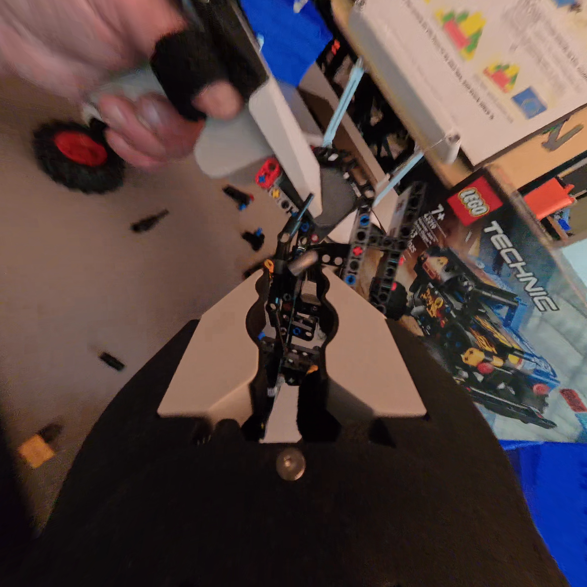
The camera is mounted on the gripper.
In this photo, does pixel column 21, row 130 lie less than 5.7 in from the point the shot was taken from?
no
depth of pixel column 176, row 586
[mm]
approximately 36 mm
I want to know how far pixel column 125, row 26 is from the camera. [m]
approximately 0.109 m
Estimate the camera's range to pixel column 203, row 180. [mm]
approximately 280 mm
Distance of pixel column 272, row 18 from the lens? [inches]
approximately 15.4 in
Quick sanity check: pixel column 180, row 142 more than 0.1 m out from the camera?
yes
